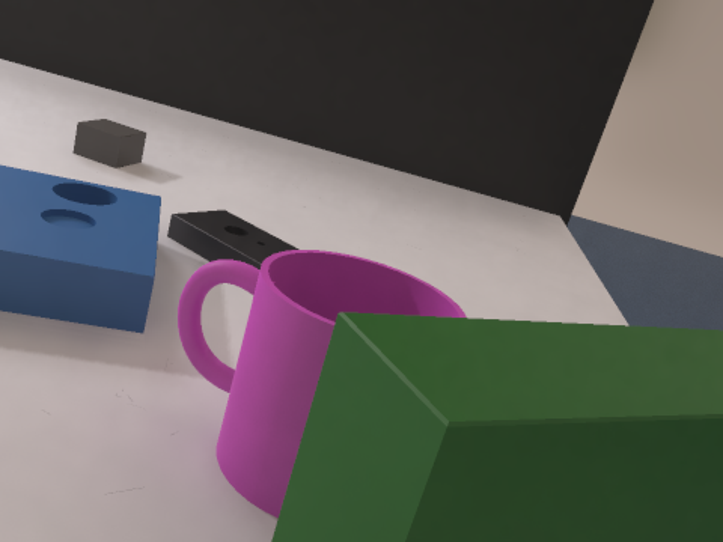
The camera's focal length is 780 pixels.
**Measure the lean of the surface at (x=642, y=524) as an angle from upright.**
0 deg

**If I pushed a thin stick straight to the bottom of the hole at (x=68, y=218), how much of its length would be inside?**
0.4 cm

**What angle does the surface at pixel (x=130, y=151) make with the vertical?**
0 deg

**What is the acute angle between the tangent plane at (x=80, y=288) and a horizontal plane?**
90 deg

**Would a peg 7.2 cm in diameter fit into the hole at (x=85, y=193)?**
nope

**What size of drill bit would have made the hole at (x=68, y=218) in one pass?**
3.0 cm

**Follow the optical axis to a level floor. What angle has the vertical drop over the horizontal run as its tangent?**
19 deg

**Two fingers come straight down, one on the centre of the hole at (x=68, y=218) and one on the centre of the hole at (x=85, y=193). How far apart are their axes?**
5.0 cm

